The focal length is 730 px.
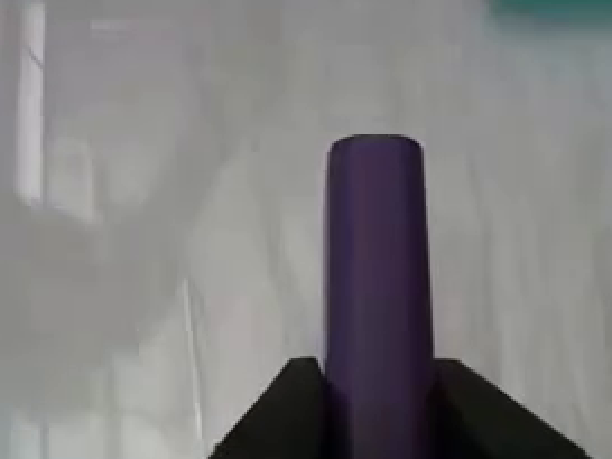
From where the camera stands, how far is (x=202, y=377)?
0.15 m

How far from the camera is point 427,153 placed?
0.586 feet

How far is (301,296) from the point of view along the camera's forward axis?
15.7 centimetres

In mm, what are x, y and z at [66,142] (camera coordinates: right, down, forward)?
(-58, -21, 176)

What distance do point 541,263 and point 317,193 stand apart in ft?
0.17

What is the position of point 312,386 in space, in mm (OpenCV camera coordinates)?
(1, 21, 95)

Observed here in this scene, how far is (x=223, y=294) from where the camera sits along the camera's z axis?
6.18 inches

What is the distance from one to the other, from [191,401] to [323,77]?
0.298ft

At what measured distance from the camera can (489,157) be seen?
0.18 metres

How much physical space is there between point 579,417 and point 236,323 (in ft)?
0.24

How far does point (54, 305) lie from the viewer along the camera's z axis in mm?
154

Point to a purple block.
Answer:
(375, 314)

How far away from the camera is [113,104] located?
182 mm

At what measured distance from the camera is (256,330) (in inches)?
6.02

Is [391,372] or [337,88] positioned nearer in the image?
[391,372]

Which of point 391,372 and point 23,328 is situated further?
point 23,328

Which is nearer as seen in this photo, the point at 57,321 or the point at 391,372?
the point at 391,372

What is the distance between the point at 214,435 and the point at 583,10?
0.15 metres
